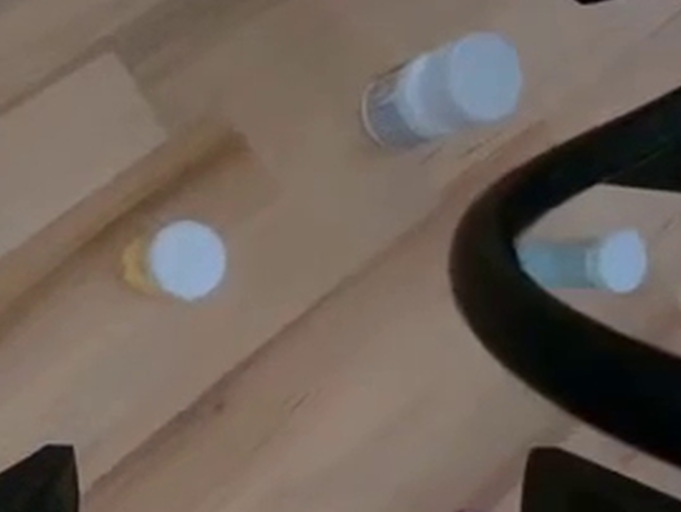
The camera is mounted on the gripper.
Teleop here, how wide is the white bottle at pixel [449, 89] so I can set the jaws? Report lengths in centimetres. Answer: 3.3
